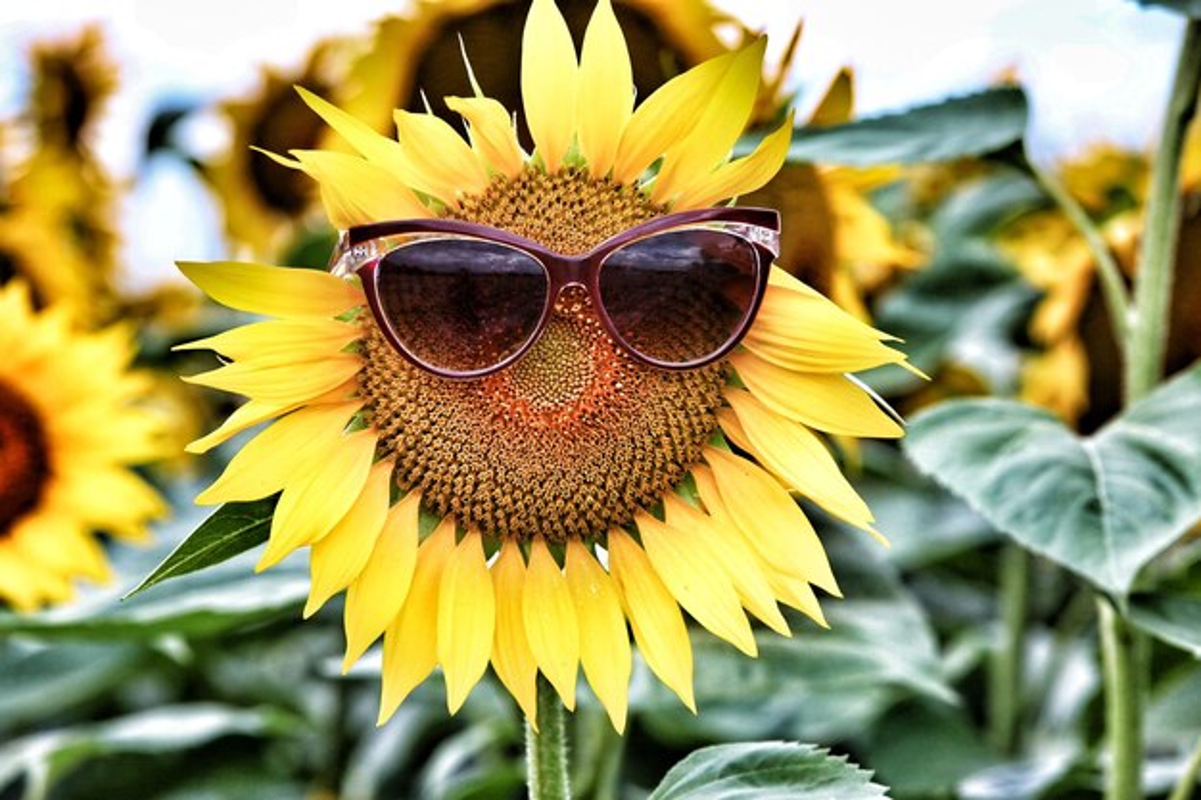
what is distance of the sunflower center at x=551, y=398 to the camera 729 millimetres.
Give me the depth of the sunglasses at x=526, y=281. 702 millimetres.
Less than 490 millimetres from the camera: is that where the dark tinted lens at x=461, y=300 is? Answer yes or no. No.
Can you measure the sunflower center at x=551, y=398 to the dark tinted lens at x=461, y=300? 50 millimetres.
